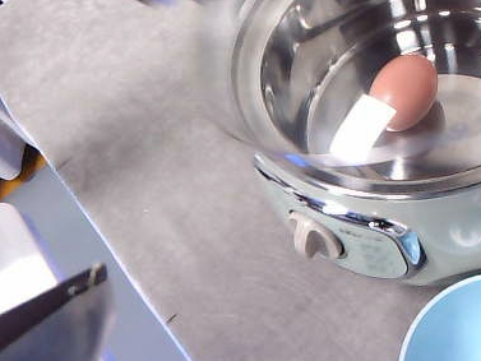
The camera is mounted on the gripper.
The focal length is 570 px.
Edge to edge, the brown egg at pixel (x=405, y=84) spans 39 millimetres.
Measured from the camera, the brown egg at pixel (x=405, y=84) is 381 millimetres away.
